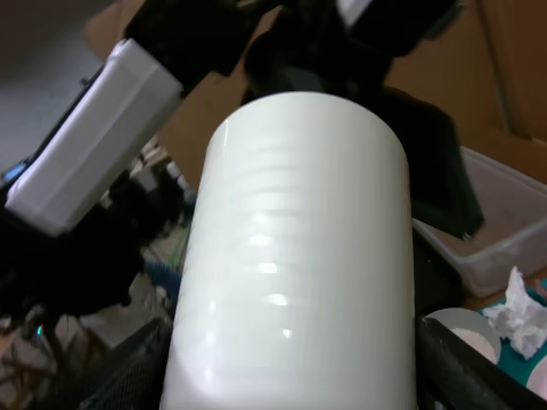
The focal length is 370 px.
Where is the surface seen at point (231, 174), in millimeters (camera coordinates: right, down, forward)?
(-11, -8, 96)

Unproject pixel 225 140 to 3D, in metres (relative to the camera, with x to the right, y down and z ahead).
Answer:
(-0.014, -0.018, 0.105)

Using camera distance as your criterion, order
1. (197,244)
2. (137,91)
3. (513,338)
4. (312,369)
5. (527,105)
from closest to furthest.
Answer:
(312,369), (197,244), (137,91), (513,338), (527,105)

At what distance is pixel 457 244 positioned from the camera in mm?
676

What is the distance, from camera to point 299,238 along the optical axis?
81 millimetres

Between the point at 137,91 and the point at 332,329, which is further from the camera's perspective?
the point at 137,91

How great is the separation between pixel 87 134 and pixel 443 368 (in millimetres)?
291

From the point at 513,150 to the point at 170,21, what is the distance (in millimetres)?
847

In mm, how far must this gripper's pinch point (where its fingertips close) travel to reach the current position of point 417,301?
587

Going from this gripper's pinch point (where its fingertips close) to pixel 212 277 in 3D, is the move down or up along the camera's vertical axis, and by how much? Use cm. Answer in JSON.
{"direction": "up", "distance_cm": 1.8}

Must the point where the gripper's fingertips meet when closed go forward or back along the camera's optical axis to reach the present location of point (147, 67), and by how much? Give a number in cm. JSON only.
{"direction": "forward", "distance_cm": 16.2}

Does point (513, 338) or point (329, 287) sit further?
point (513, 338)

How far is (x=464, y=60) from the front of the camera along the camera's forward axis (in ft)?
2.878

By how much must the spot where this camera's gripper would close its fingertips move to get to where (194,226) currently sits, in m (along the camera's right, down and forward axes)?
(-0.026, -0.029, 0.006)

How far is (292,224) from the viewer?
0.270 feet

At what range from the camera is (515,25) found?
72.4 centimetres

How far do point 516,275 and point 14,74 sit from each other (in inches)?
162.89

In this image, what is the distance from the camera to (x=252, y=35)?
24.3cm

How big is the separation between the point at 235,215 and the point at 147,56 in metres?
0.209

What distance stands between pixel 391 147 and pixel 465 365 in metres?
0.059

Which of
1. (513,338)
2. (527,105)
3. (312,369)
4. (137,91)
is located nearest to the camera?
(312,369)

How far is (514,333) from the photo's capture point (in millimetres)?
466

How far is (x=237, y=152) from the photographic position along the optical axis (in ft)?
0.322

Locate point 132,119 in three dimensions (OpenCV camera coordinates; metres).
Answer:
(-0.104, -0.064, 0.280)

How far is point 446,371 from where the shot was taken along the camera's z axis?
0.242 ft

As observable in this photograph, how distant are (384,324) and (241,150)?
5.5 cm

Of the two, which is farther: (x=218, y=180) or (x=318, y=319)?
(x=218, y=180)
